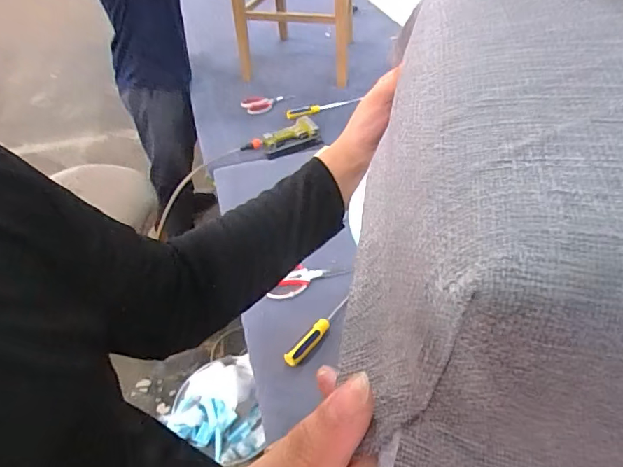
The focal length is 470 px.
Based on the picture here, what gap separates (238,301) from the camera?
526mm

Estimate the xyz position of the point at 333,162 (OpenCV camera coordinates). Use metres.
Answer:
(0.026, -0.082, 0.549)

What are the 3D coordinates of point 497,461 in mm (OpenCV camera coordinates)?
(57, 69, 144)

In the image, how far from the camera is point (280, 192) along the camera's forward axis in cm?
53.9

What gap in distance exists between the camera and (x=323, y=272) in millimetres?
1067

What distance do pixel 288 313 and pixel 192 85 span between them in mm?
1267

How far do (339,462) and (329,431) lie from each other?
0.035 feet

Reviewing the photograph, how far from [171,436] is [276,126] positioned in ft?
4.33

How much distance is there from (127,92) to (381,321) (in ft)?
6.04

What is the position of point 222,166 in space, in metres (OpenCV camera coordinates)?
(-0.268, -0.204, 1.446)

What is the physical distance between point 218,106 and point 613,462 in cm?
185.4

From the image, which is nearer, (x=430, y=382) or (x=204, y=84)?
(x=430, y=382)

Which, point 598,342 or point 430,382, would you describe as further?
point 430,382

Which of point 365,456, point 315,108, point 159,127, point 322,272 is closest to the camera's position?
point 365,456

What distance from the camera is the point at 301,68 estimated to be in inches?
77.36

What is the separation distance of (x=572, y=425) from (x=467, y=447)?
3.4cm

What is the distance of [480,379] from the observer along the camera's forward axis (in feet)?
0.42

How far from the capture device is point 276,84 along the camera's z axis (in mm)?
1857

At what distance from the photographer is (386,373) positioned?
0.563ft

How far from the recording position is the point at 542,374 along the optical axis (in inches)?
4.52

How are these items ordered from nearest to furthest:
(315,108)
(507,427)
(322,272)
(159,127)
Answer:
(507,427)
(322,272)
(315,108)
(159,127)

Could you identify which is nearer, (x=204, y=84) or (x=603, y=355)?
(x=603, y=355)

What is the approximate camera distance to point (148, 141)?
1998 mm
